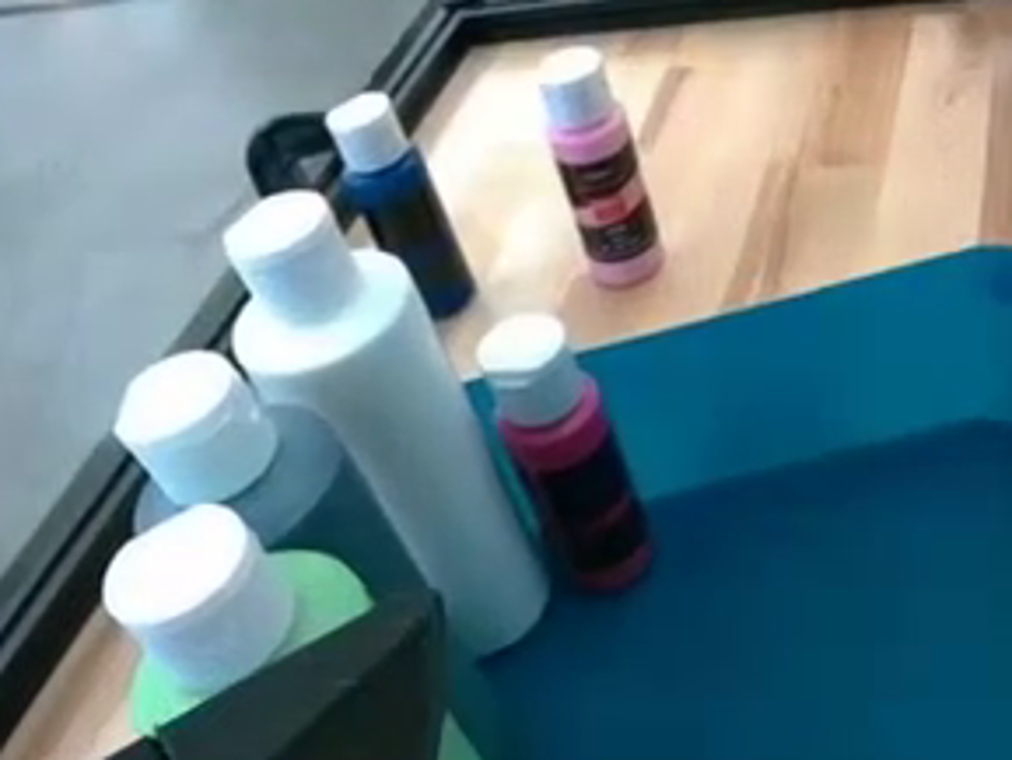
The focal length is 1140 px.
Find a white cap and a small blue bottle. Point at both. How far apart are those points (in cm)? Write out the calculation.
White cap: pixel (197, 593), depth ≈ 19.7 cm
Small blue bottle: pixel (390, 190), depth ≈ 47.0 cm
Offset in the image plane ≈ 13.5 cm
Depth offset = 47.0 - 19.7 = 27.3 cm
Distance = sqrt(offset in the image plane^2 + depth offset^2) = sqrt(13.5^2 + 27.3^2) = 30.5 cm
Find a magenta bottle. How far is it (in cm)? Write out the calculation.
Position in the image: (593, 141)
Edges: (562, 49), (636, 283)
Size in pixels = sqrt((636 - 562)^2 + (283 - 49)^2) = 245 px
True size ≈ 10.3 cm
Distance = focal length * true size / size in pixels = 1140 * 10.3 / 245 = 47.9 cm
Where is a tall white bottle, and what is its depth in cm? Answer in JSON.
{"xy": [337, 344], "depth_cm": 28.4}
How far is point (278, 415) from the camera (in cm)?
26.4
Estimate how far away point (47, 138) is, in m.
2.89
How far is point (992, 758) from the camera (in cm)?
31.6
